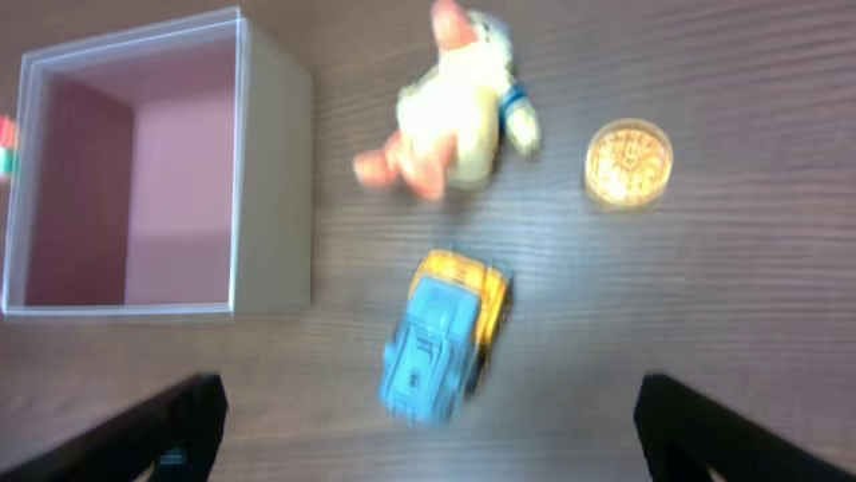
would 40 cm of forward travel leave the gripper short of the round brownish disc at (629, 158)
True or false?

false

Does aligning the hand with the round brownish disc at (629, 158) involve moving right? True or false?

true

